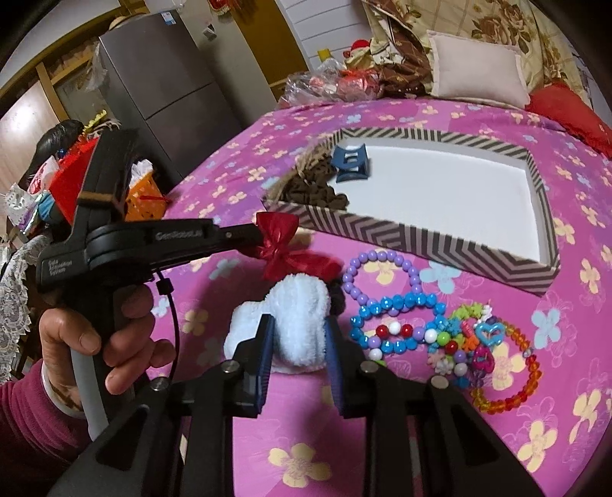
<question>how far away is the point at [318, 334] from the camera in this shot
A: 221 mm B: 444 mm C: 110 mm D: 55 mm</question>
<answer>C</answer>
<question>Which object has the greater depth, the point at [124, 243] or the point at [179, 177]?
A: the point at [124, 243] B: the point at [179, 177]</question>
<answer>B</answer>
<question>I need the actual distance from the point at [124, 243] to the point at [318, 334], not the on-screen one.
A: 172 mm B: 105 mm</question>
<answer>B</answer>
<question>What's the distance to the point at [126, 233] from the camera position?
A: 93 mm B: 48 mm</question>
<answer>A</answer>
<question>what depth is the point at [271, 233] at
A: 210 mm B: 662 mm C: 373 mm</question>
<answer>A</answer>
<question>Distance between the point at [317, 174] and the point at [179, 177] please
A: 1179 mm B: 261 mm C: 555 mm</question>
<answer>A</answer>
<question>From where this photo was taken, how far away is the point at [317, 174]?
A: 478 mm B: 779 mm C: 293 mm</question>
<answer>C</answer>
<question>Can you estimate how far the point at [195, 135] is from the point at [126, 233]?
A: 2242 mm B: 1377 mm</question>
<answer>B</answer>
